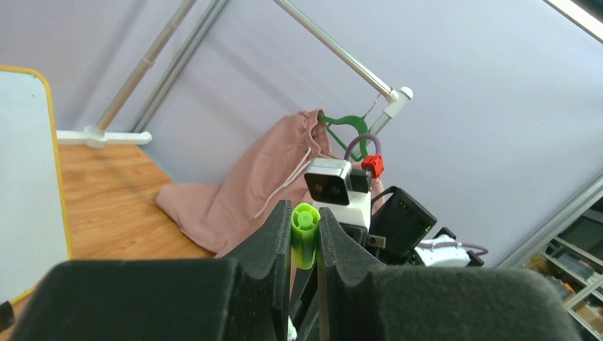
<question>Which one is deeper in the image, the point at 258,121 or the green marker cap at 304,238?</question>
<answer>The point at 258,121</answer>
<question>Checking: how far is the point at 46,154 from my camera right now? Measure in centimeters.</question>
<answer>39.5 cm</answer>
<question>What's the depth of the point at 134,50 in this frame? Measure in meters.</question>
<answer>0.748 m</answer>
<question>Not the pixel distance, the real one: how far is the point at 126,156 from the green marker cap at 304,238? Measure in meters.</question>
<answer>0.837 m</answer>
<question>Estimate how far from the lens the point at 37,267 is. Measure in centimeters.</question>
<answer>39.6 cm</answer>
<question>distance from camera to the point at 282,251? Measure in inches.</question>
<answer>3.5 in</answer>
